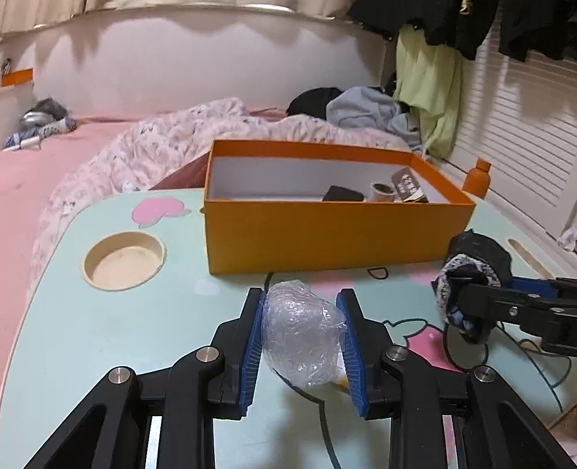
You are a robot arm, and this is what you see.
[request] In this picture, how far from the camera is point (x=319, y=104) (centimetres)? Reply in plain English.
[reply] Estimated at 122.2 centimetres.
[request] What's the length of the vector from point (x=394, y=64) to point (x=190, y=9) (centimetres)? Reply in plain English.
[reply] Estimated: 102.5 centimetres.
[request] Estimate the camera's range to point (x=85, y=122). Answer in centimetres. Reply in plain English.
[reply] Looks like 112.0 centimetres.
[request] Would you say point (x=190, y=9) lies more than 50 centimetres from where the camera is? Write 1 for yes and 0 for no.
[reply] 1
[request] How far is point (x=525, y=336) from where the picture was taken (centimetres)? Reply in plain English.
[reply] 19.0 centimetres, roughly.
